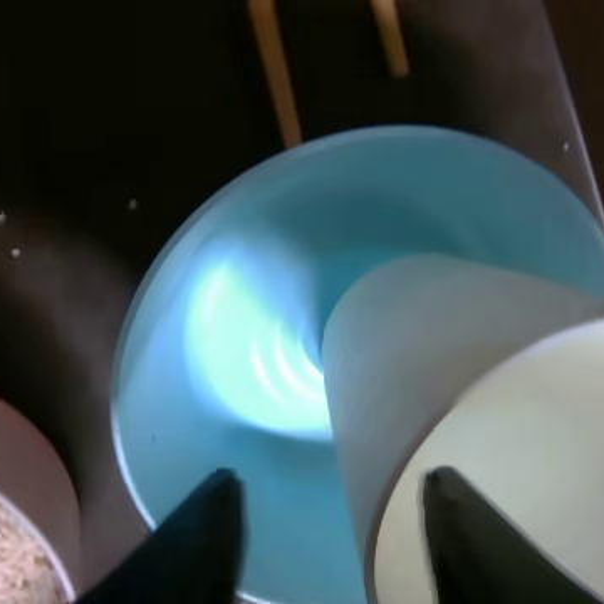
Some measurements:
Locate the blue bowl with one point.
<225, 336>
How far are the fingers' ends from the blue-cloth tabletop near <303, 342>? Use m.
No blue-cloth tabletop in view, so I can't say.
